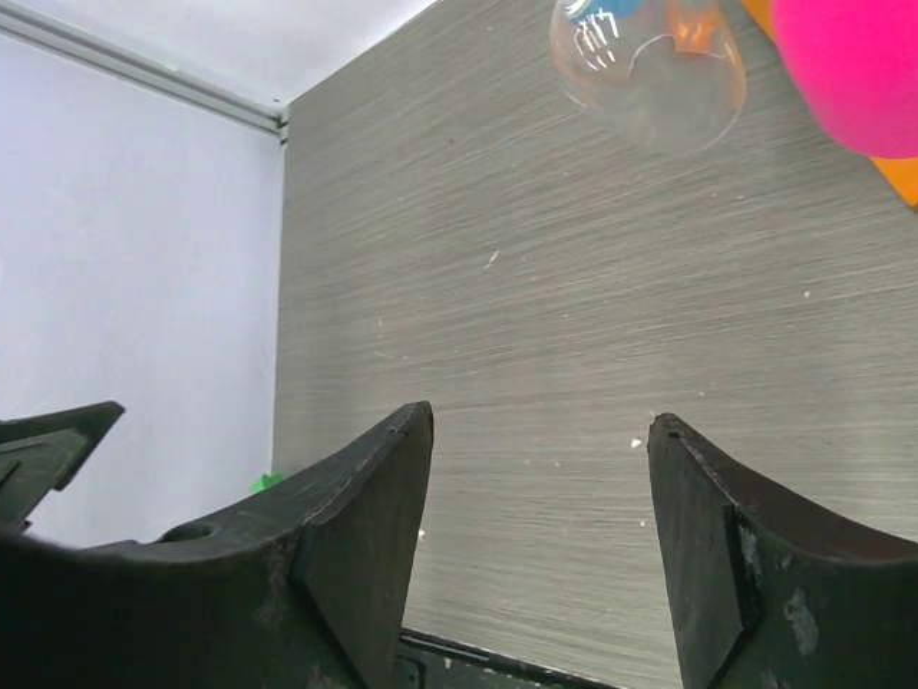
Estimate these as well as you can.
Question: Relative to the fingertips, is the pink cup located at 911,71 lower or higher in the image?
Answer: higher

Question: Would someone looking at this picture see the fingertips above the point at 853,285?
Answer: no

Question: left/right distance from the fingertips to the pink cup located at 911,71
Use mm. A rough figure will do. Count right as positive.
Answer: 119

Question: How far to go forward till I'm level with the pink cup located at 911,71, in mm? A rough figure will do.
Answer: 112

